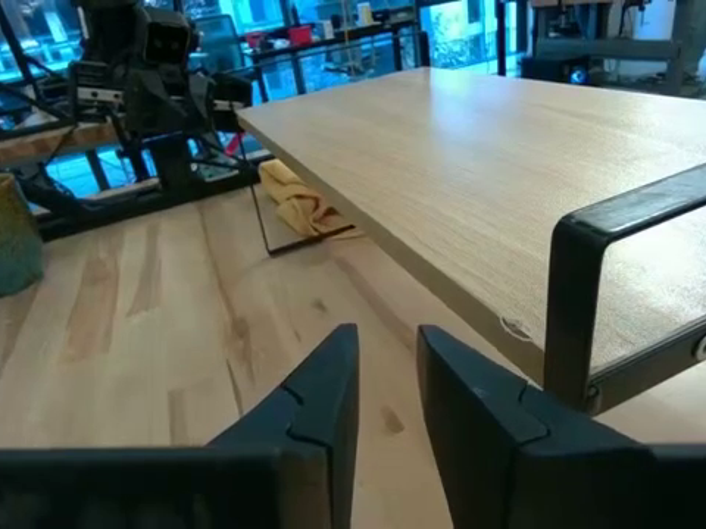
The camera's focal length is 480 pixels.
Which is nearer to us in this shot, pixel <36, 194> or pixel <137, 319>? Pixel <137, 319>.
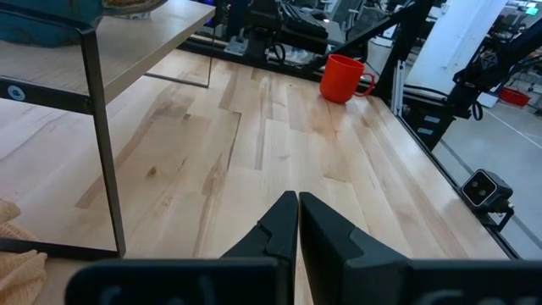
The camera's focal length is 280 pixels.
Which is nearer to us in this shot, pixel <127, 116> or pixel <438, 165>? Pixel <127, 116>.
